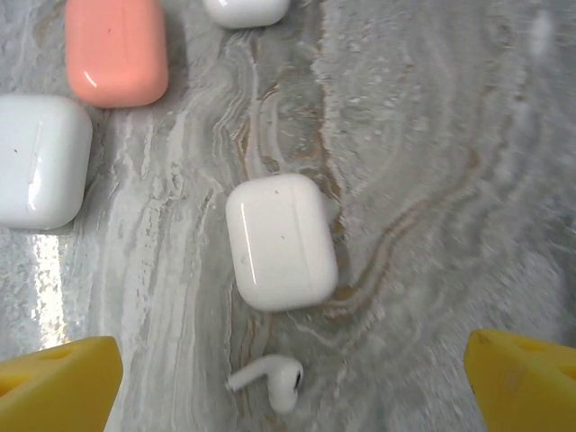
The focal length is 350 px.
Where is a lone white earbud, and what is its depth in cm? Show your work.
Location: (271, 379)
Edge pixels: (246, 366), (298, 392)
Size in pixels = √((298 - 246)² + (392 - 366)²) = 58 px
True size ≈ 2.5 cm
Depth = focal length × true size / size in pixels = 350 × 2.5 / 58 = 15.1 cm
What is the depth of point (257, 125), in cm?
18.0
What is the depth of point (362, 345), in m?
0.165
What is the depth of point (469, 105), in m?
0.197
